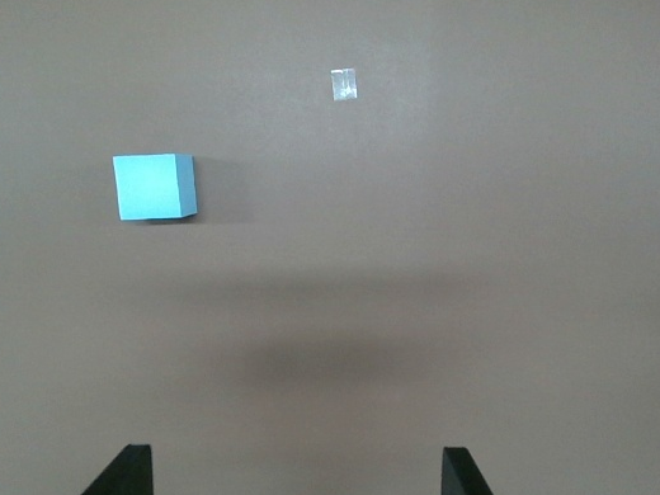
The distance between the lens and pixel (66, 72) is 50.7cm.
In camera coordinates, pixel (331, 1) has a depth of 49.4cm.
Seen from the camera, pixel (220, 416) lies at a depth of 56.9cm.
